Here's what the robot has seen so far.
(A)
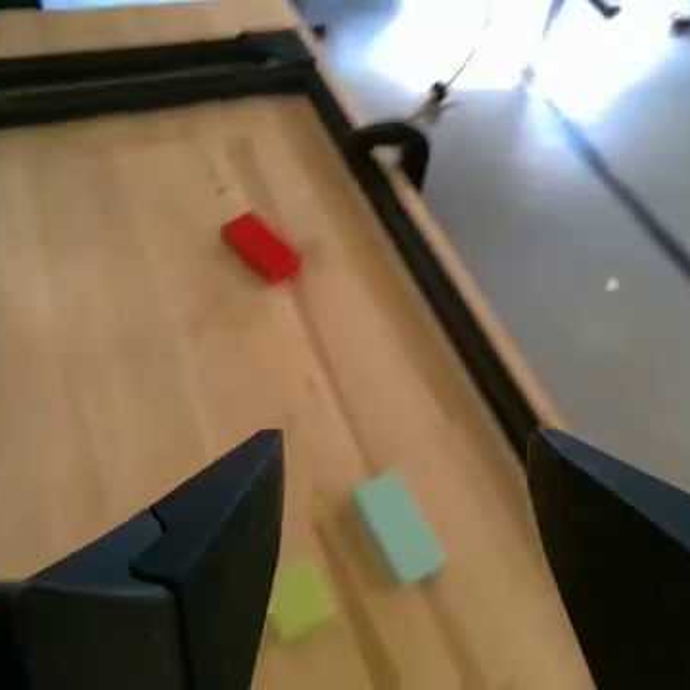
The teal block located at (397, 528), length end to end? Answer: 6.4 cm
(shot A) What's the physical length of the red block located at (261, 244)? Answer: 6.6 cm
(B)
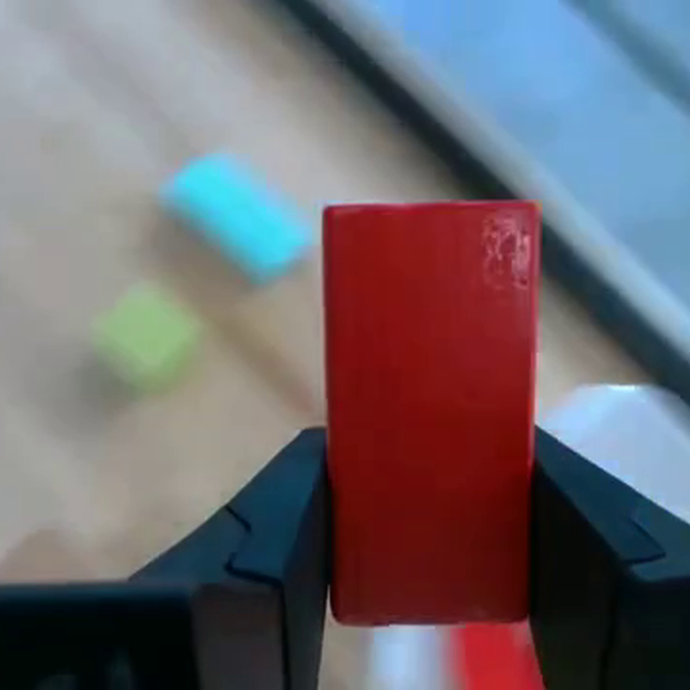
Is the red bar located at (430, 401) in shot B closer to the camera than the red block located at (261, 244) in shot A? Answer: yes
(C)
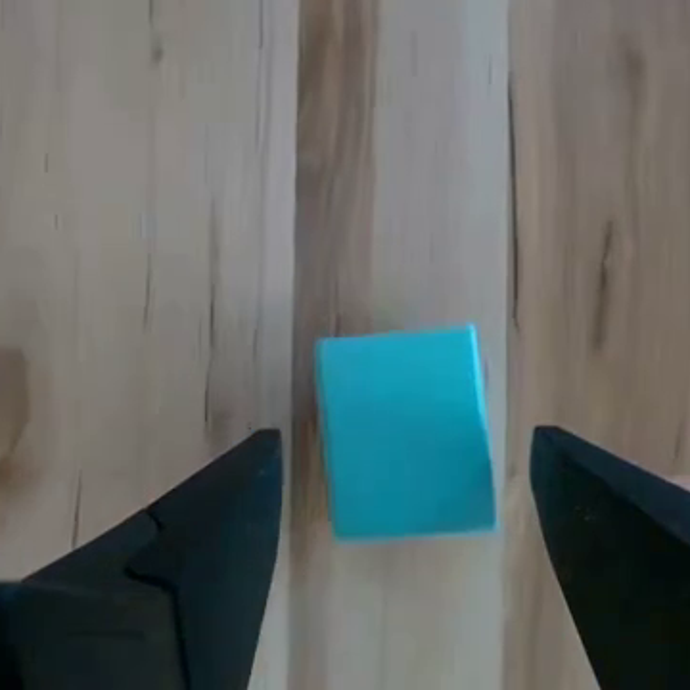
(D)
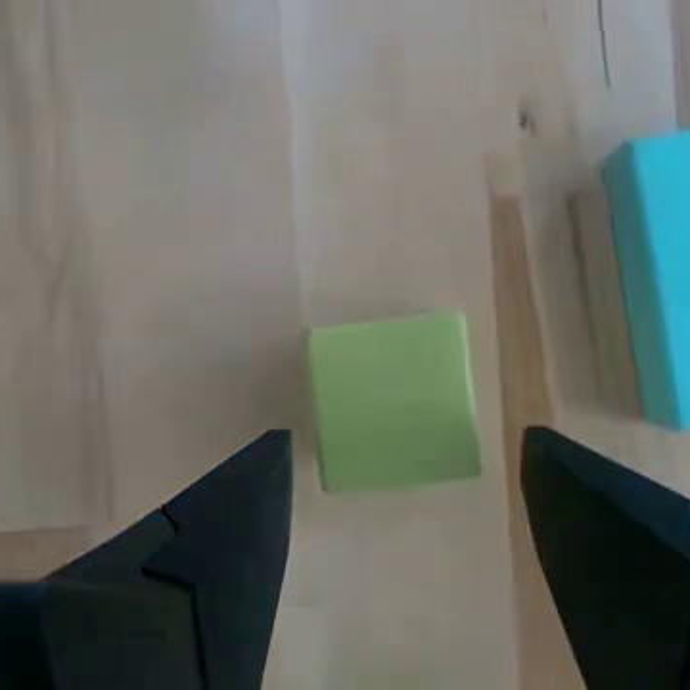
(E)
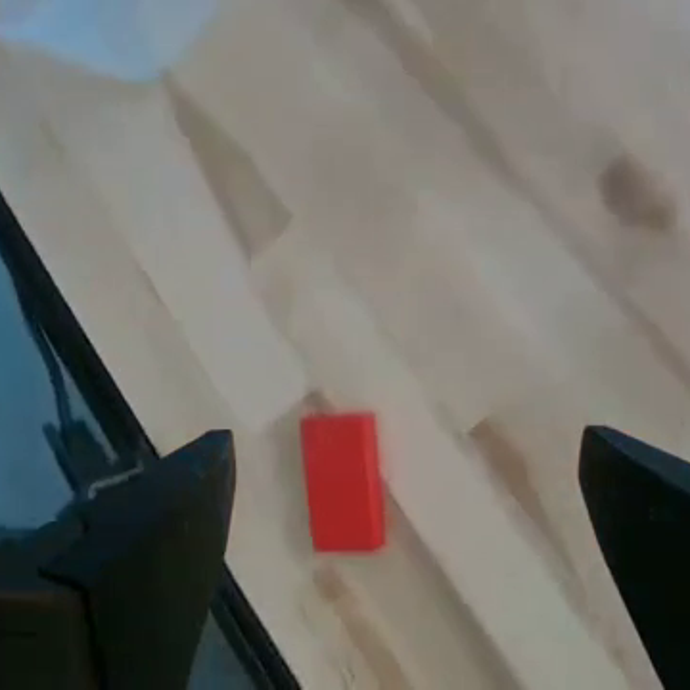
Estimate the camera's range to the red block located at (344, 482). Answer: 27.6 cm
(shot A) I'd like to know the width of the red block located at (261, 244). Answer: 3.7 cm
